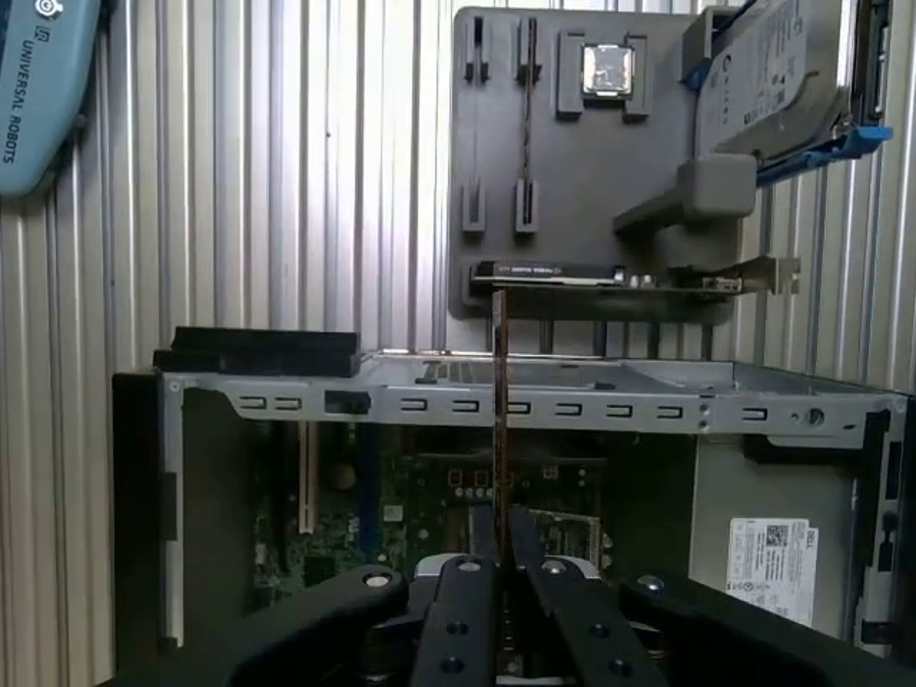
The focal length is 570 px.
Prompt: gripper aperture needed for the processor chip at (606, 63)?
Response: 3 cm

